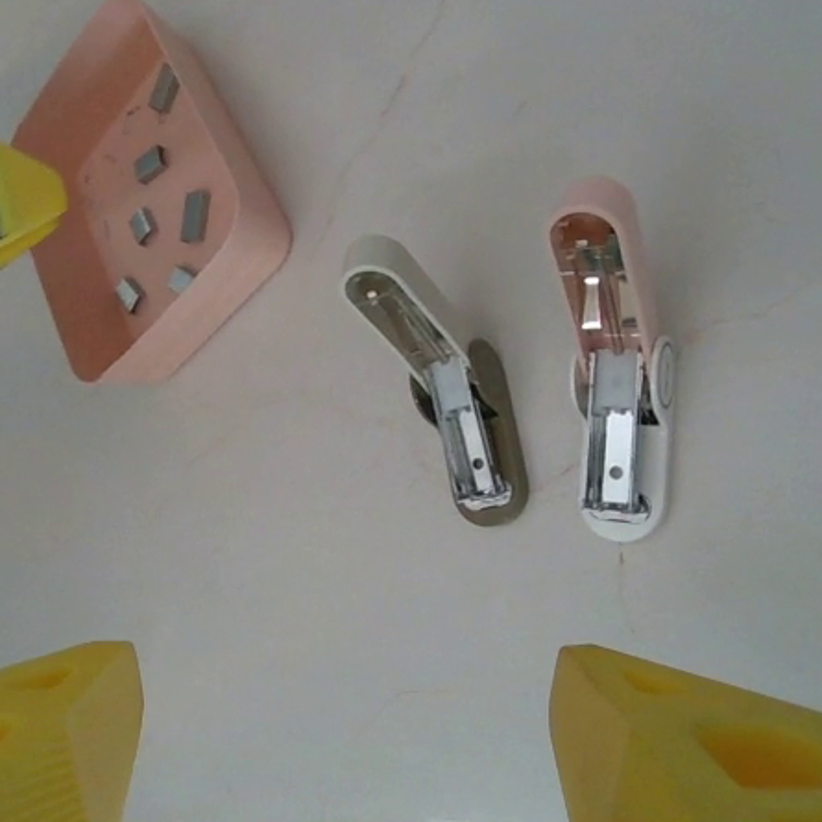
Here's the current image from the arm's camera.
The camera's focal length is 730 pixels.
Fingertips to the pink stapler at (616, 385), what's the distance? No need to be exact.

about 16 cm

How far ahead along the tool axis is the white stapler at (442, 392) from the TCP? No need to be exact.

about 17 cm

distance left right from fingers to the white stapler at (442, 392)? No need to be exact.

3 cm to the right

